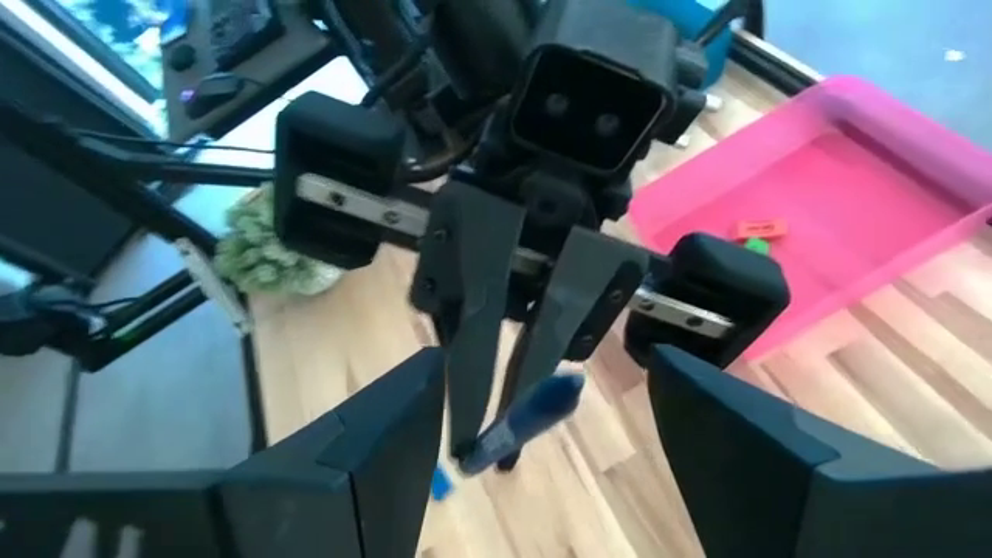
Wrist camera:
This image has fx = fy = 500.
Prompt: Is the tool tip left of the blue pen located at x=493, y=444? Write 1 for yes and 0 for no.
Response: 0

